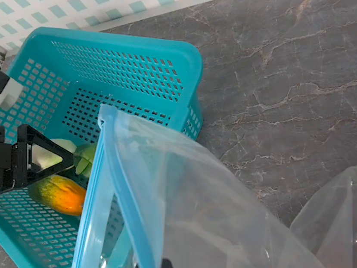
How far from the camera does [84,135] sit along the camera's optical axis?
1.527 feet

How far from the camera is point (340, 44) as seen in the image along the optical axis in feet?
1.083

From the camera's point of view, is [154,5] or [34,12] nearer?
[154,5]

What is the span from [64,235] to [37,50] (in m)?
0.273

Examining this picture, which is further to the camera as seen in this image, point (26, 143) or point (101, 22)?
point (101, 22)

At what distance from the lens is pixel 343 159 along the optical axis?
29.2cm

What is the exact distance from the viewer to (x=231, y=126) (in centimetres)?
35.5

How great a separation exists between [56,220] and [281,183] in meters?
0.289

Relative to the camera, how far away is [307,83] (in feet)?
1.089

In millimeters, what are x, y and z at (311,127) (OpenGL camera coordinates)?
(136, 8, -315)

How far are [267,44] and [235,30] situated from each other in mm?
52

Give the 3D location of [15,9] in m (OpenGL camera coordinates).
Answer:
(-0.361, 0.258, -0.594)

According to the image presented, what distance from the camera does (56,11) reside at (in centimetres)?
58.2

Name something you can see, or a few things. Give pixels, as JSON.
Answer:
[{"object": "clear crinkly bag", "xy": [218, 218]}]

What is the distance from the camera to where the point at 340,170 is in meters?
0.290

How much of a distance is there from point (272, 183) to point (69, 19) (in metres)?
0.522

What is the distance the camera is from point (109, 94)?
468mm

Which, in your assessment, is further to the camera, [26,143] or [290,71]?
[290,71]
